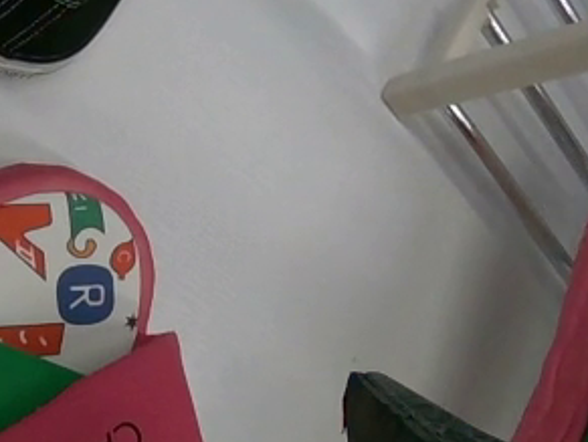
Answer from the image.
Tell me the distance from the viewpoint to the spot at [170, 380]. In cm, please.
25.0
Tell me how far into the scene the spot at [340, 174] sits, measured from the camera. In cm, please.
40.1
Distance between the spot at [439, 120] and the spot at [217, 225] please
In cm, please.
16.0
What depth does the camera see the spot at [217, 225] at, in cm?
35.0
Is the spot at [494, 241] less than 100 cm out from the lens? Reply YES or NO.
YES
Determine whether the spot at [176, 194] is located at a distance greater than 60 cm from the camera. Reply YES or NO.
NO
